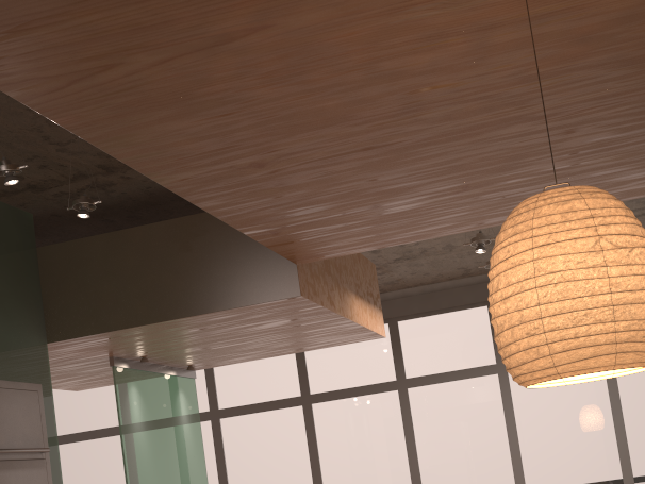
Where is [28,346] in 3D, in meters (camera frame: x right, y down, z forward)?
(-1.65, 0.59, 5.36)

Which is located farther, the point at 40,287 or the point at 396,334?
the point at 396,334

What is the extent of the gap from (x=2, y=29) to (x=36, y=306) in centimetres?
336

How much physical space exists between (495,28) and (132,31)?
0.99m

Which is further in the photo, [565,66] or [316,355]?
[316,355]

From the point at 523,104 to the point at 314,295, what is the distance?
2.38 m

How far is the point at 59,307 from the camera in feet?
18.3

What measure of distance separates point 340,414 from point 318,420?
236 mm

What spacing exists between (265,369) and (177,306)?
4.53 m

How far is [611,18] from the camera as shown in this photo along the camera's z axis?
276 cm

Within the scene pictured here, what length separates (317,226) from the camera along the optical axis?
4495 mm

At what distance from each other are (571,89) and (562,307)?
142 cm

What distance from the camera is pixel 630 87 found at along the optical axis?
130 inches

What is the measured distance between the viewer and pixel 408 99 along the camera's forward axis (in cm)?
315

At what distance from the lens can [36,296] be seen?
5567mm

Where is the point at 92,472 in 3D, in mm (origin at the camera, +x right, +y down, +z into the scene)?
(-2505, 2497, 10110)

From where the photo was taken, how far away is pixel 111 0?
2.35m

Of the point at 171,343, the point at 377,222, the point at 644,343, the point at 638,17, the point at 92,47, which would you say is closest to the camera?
the point at 644,343

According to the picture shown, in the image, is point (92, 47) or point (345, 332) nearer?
point (92, 47)

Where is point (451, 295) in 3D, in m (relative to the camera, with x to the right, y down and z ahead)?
(1.29, 0.53, 9.36)

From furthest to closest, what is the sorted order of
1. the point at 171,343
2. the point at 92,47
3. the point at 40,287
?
1. the point at 171,343
2. the point at 40,287
3. the point at 92,47

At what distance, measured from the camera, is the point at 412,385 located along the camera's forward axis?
30.6 ft

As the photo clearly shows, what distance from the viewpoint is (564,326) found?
2.02 metres
